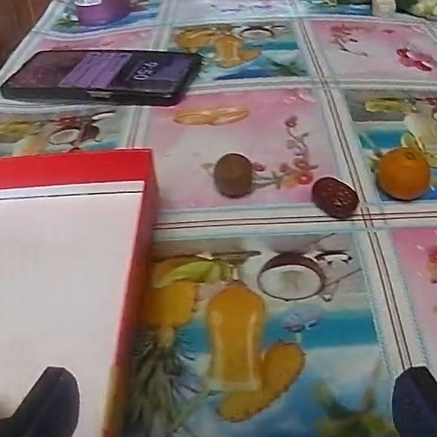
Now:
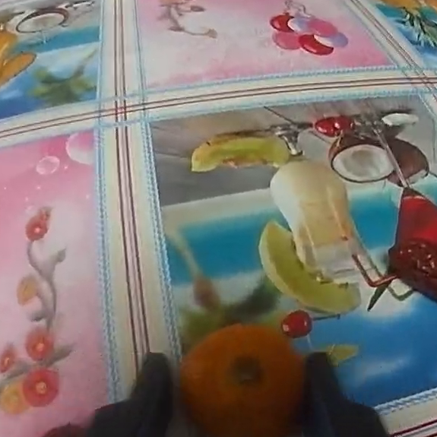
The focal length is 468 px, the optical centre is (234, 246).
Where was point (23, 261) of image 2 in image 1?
[286, 134]
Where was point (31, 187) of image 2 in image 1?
[282, 107]
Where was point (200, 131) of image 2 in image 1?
[367, 95]
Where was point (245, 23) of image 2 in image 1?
[382, 50]
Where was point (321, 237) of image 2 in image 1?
[428, 141]
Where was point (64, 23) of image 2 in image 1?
[272, 37]
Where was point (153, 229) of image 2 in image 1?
[351, 129]
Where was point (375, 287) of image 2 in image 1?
out of view
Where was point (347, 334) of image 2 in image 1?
out of view
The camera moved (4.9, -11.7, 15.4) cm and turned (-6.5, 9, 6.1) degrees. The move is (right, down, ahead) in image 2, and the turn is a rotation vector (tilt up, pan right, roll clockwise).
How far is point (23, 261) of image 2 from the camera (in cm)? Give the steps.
In image 1: (286, 134)
Lens distortion: too large to triangulate
Depth ≈ 14.8 cm
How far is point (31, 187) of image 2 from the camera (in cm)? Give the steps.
In image 1: (282, 107)
Lens distortion: too large to triangulate
Depth ≈ 16.6 cm
